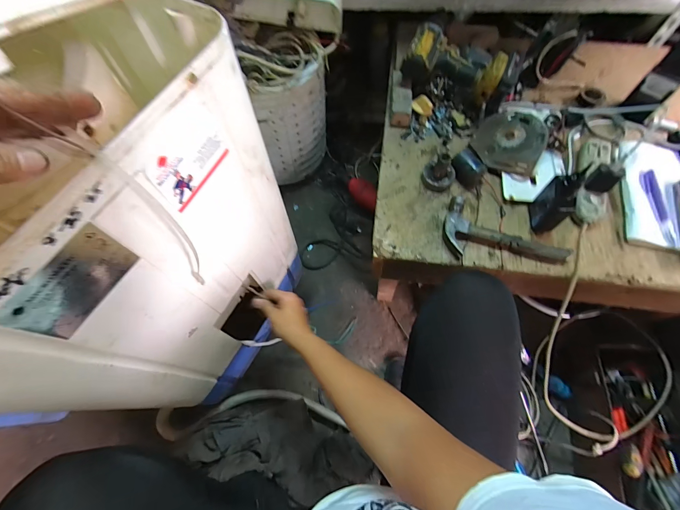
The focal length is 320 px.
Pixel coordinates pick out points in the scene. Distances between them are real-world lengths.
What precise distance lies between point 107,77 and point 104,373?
0.317 meters

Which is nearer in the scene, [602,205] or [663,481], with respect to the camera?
[602,205]

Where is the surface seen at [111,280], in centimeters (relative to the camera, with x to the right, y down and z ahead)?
(-20.8, 2.3, 28.9)

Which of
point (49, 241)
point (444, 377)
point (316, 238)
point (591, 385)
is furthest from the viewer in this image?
point (316, 238)

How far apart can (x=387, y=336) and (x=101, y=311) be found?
25.30 inches

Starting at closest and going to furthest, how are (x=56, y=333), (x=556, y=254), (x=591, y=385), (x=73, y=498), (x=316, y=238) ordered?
(x=56, y=333) → (x=73, y=498) → (x=556, y=254) → (x=591, y=385) → (x=316, y=238)

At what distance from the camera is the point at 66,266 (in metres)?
0.247

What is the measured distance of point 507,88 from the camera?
0.586 m

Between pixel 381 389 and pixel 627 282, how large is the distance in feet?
1.434

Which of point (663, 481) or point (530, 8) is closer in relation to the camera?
point (663, 481)

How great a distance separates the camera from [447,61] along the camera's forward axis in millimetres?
615

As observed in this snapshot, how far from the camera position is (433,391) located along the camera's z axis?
0.458 m

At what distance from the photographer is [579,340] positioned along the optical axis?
68.2 cm

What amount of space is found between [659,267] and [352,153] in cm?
77.0

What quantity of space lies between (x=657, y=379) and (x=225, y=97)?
3.004 ft

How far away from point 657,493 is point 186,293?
85.8 centimetres

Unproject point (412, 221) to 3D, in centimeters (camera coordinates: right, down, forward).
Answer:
(12.9, -6.0, 56.9)

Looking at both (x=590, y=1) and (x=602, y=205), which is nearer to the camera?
(x=602, y=205)

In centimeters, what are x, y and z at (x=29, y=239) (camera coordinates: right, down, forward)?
(-21.2, -1.0, 21.7)

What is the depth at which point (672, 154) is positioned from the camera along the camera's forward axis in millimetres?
547

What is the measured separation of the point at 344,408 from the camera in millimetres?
415

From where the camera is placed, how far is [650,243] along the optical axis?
0.507m

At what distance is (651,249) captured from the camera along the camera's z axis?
1.683ft
